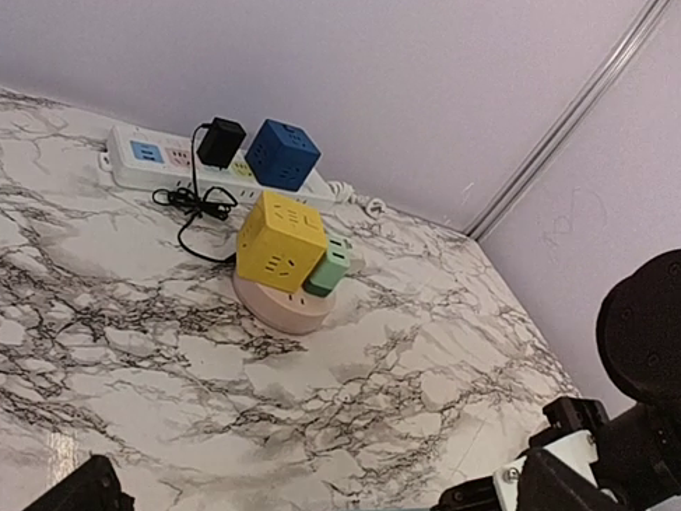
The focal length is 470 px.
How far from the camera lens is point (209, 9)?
0.503 metres

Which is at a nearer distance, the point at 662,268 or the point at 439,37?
the point at 662,268

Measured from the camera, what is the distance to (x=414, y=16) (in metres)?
0.610

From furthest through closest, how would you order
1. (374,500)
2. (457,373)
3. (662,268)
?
1. (457,373)
2. (374,500)
3. (662,268)

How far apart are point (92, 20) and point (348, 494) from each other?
558 mm

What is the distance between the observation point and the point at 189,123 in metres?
0.601

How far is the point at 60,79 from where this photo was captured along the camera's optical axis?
48.3cm

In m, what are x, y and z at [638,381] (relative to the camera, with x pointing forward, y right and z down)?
(0.143, 0.107, 0.045)

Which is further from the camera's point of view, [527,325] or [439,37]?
[527,325]

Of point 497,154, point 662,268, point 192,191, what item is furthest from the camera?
point 497,154

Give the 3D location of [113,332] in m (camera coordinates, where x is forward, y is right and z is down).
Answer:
(0.316, -0.165, 0.058)

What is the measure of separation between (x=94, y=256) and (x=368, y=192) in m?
0.536

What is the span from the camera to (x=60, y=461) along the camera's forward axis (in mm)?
225

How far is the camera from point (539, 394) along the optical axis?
25.02 inches

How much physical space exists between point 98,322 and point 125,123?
12.43 inches

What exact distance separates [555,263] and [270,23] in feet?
2.210

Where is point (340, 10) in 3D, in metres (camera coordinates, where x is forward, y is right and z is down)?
(0.566, 0.003, -0.322)

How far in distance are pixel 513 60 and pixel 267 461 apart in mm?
723

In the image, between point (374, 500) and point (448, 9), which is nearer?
point (374, 500)

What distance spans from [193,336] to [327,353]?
0.444ft

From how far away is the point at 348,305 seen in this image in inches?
20.58

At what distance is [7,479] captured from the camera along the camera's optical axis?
7.70 inches

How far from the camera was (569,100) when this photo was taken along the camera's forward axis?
33.20 inches
